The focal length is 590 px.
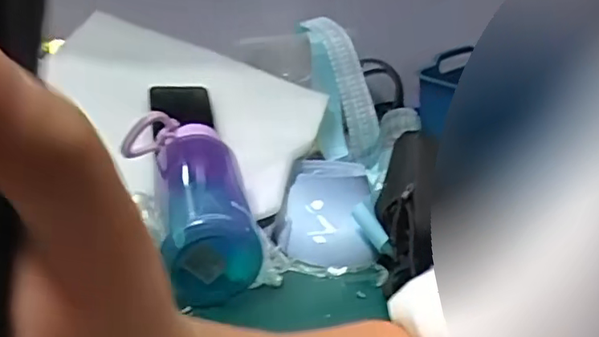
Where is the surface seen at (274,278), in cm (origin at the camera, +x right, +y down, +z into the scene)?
(-2.3, 10.2, 54.6)

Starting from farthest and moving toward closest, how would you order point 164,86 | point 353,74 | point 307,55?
point 307,55, point 353,74, point 164,86

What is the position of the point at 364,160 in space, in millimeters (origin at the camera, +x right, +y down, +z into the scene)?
(92, -12, 825)

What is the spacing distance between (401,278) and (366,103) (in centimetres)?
38.8

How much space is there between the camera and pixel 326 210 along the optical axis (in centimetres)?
60.4

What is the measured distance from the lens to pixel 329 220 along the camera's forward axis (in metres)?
0.61

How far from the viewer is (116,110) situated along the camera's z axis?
874mm

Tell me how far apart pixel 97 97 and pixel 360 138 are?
388mm

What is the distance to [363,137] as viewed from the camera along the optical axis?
86.5 centimetres

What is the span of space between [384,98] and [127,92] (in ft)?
1.60

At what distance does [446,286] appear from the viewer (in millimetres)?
575

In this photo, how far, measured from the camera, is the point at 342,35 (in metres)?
0.88

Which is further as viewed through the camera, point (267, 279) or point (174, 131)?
point (174, 131)

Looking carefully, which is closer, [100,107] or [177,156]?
[177,156]

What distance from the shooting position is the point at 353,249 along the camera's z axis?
59.8 centimetres

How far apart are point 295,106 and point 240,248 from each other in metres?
0.46

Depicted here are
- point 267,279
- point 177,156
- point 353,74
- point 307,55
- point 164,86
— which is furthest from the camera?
point 307,55

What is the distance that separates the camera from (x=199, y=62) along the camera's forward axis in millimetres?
945

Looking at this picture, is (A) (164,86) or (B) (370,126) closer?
(A) (164,86)

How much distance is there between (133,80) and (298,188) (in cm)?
33.1

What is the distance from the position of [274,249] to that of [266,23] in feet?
1.15

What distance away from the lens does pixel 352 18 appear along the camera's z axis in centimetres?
86.6

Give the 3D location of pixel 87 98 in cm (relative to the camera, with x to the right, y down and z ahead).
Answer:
(-30.9, -10.2, 85.7)
